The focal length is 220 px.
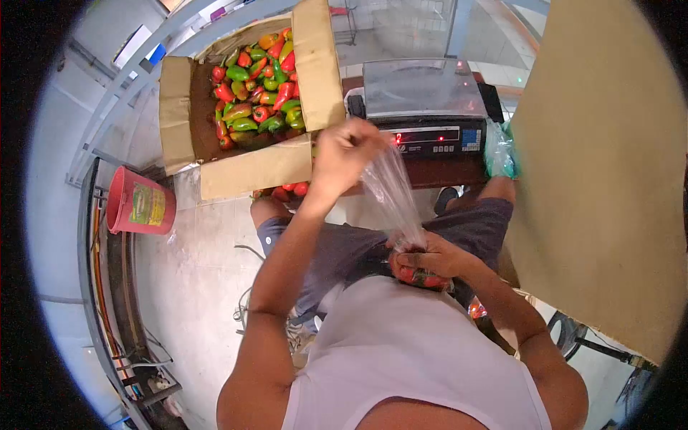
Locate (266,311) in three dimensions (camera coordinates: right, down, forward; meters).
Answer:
(-0.150, 0.164, 0.284)

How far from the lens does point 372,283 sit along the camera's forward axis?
377mm

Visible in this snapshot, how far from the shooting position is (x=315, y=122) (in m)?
0.381

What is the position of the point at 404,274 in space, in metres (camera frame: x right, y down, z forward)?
(0.065, 0.116, 0.346)

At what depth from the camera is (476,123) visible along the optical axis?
541 mm

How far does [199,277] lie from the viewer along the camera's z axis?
1.113 meters

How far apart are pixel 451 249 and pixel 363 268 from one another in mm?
219

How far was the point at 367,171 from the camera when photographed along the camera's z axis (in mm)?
321

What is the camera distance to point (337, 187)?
287mm

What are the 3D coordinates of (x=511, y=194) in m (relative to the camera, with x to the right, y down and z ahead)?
(0.380, -0.024, 0.481)

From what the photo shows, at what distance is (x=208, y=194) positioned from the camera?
42.5 cm

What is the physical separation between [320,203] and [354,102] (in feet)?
1.671

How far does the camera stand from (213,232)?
1165 millimetres

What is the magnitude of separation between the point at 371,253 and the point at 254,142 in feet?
1.363

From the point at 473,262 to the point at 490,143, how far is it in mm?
408

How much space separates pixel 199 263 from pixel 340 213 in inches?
41.30

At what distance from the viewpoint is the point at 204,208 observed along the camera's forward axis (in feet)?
4.004

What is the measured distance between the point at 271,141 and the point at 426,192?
708 mm
